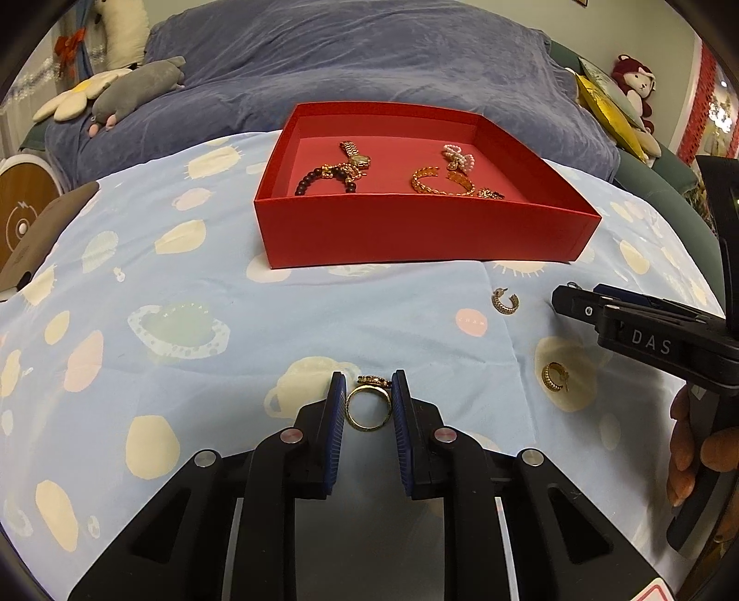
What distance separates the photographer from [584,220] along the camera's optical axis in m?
0.16

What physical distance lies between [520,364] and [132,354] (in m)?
0.22

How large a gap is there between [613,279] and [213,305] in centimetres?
32.8

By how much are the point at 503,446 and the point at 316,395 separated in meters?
0.09

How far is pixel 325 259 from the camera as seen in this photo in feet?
0.55

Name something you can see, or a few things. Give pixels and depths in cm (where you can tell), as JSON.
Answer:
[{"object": "rumpled blue-grey blanket", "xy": [370, 60]}, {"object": "shallow red cardboard box", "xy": [416, 231], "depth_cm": 15.9}]

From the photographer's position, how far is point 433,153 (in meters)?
0.30

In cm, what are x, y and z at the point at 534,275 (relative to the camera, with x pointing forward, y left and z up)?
(18.5, -11.9, 2.6)

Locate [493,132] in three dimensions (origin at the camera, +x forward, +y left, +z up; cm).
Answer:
(28.0, -15.0, 22.0)

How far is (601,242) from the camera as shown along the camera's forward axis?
0.23 m

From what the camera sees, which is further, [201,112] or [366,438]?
[201,112]

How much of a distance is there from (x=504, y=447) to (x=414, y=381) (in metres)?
0.06

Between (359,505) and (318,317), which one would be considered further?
(318,317)

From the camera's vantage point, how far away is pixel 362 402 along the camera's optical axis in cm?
12.4

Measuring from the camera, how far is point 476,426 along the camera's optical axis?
4.70 inches

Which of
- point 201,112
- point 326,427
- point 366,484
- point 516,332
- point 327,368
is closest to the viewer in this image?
point 326,427

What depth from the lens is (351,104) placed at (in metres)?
0.28

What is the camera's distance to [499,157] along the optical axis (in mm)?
281
